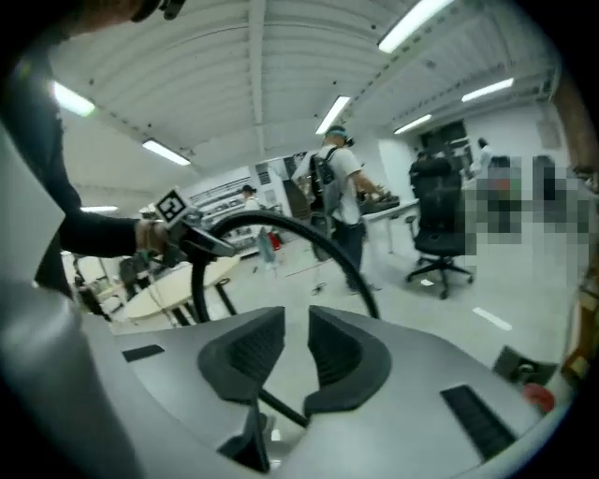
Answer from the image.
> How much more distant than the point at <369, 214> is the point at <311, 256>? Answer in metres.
1.58 m
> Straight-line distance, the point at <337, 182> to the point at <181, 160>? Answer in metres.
2.97 m
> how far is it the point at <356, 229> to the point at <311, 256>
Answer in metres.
1.63 m
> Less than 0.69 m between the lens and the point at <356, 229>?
no
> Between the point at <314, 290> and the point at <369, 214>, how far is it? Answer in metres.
1.07 m
